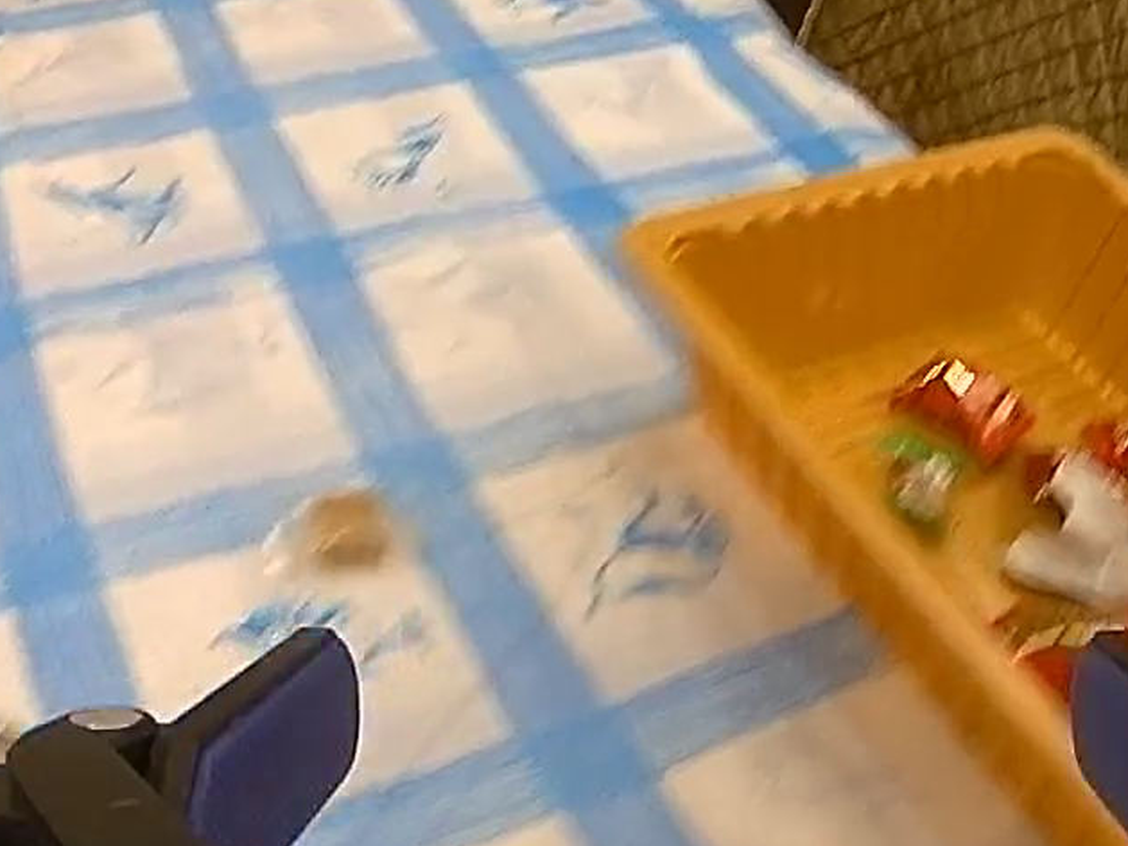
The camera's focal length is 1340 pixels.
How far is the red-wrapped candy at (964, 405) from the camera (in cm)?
47.6
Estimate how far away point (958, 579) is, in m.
0.42
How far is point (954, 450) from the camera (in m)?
0.46
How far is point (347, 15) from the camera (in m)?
0.63
